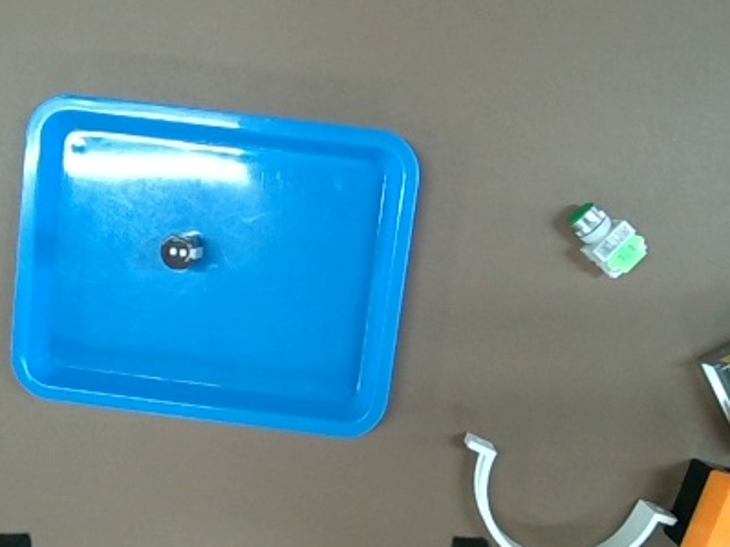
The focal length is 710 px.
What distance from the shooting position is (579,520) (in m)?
0.67

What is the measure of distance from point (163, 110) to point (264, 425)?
0.28 m

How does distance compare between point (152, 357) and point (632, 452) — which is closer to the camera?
point (152, 357)

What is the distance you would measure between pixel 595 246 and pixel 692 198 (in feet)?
0.35

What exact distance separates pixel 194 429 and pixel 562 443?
0.34 meters

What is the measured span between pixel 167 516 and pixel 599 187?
0.49 meters

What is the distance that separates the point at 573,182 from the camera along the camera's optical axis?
0.64 m

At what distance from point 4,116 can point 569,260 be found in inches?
20.19

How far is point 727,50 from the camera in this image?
25.32 inches

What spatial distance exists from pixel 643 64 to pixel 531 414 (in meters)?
0.32

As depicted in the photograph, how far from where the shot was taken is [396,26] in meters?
0.62

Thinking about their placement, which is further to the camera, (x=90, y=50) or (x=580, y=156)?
(x=580, y=156)

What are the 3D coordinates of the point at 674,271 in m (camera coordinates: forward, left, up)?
(0.655, -0.269, 0.000)

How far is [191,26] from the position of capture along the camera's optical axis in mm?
605

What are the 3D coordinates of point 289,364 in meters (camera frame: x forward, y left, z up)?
(0.633, 0.068, -0.083)

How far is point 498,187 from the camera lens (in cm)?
63.7

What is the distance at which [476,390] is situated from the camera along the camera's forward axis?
649 millimetres

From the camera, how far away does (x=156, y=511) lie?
63.4 cm

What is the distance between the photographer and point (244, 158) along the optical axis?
61.6 cm

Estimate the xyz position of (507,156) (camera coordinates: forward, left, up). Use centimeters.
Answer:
(63.5, -12.1, 10.0)
